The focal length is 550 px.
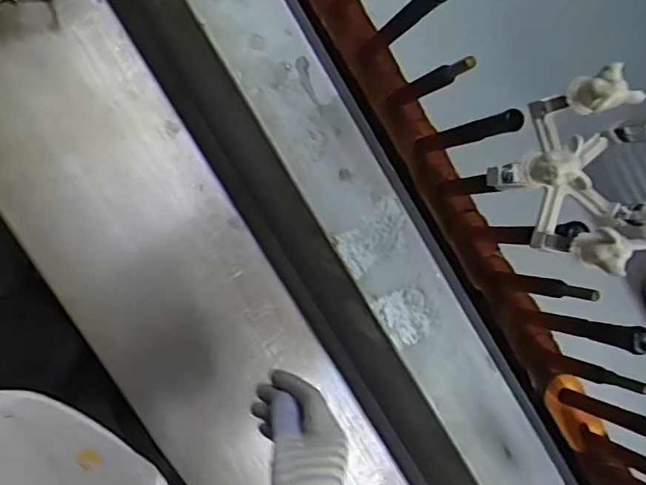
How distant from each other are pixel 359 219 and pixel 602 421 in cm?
30.4

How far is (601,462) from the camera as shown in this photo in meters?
0.63

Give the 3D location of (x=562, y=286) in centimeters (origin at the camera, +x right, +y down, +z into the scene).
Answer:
(20.7, 3.8, 51.0)

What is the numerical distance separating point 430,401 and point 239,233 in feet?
0.98

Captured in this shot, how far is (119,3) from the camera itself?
0.65 meters

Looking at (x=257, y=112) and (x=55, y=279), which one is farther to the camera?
(x=55, y=279)

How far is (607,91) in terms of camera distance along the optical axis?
34.6 centimetres

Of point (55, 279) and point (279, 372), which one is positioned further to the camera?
point (55, 279)

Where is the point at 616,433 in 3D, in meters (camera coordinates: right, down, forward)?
(0.274, 0.180, 0.562)

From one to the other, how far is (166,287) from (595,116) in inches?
19.41

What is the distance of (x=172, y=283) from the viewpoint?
0.68m

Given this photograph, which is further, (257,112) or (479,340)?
(479,340)

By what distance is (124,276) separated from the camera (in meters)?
0.66

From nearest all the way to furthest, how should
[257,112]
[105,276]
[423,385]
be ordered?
[257,112], [423,385], [105,276]

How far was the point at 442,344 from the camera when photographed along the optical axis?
0.60 m

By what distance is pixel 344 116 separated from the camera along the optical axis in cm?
55.9

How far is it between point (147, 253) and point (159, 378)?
0.16 metres

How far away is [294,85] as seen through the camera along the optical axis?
0.54 meters

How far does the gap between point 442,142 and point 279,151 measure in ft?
0.51

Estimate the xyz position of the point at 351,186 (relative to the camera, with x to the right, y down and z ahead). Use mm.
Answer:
(27, -57, 567)

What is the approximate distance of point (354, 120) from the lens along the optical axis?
56.1 centimetres

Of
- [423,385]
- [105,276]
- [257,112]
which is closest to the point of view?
[257,112]

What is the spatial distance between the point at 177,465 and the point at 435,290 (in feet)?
1.24
